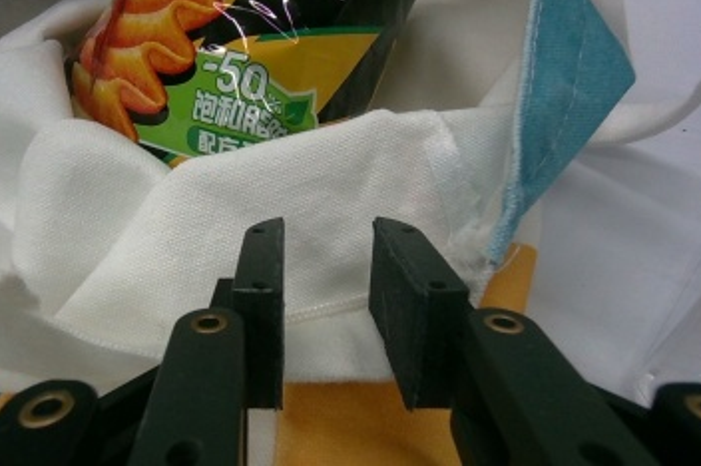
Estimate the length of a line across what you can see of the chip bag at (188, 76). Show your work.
Real span ≈ 11.2 cm
Edge pixels: (70, 76), (379, 76)
Apparent span = 379 - 70 = 309 px
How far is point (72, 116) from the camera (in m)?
0.148
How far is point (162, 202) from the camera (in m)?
0.108
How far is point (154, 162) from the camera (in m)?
0.125
